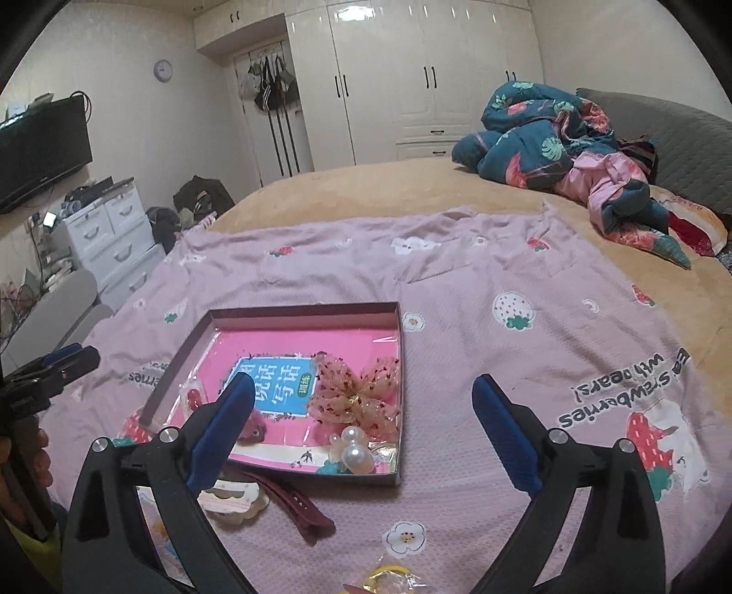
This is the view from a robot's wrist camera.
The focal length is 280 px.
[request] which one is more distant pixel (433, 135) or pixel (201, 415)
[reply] Pixel (433, 135).
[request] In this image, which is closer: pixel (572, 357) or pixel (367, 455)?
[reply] Pixel (367, 455).
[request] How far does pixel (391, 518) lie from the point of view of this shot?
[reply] 180 mm.
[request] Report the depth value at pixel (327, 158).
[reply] 2425 mm.
